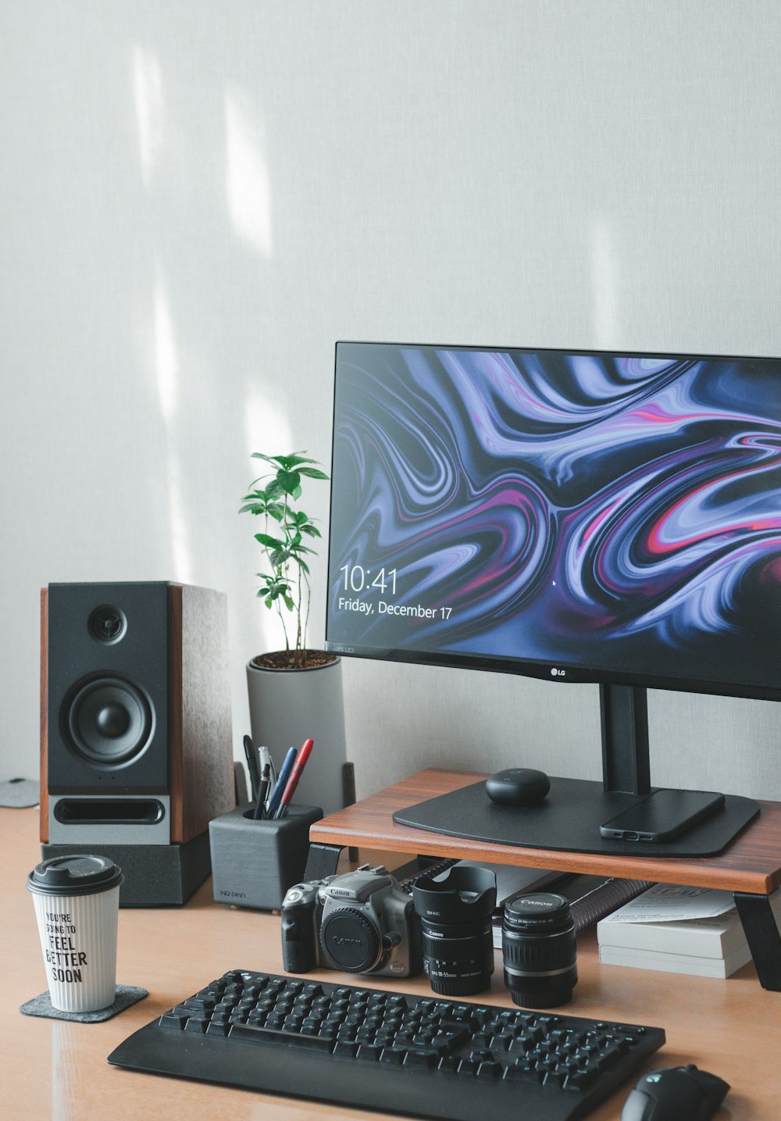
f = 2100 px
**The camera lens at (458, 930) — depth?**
181.9 cm

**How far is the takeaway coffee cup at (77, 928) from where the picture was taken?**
181.1 cm

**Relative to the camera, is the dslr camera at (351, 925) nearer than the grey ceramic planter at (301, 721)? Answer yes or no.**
yes

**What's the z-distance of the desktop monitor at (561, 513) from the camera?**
199.6 cm

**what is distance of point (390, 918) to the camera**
187.0 cm

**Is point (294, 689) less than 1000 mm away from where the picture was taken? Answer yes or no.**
no

